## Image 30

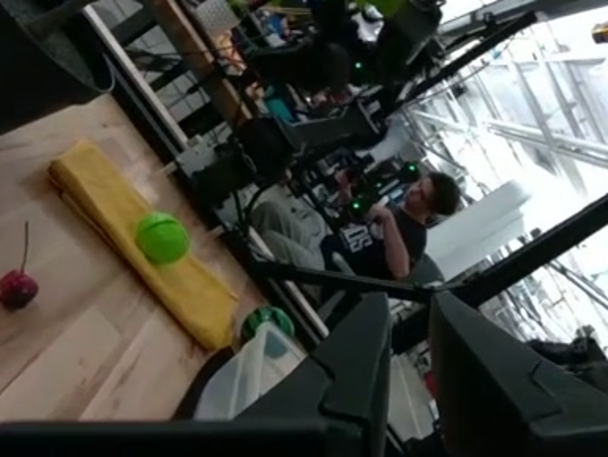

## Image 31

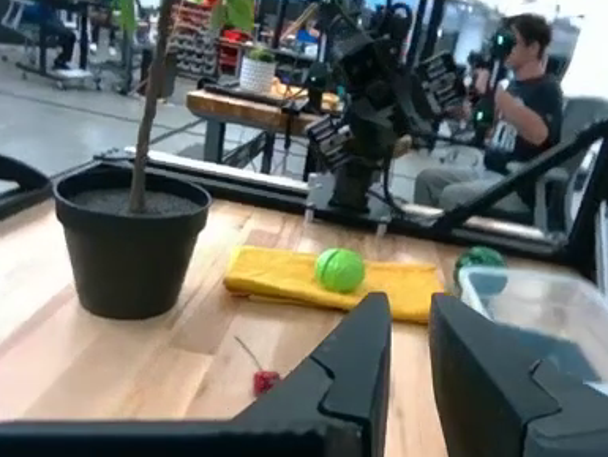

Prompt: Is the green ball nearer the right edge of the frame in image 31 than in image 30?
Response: yes

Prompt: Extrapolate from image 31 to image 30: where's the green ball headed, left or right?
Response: left

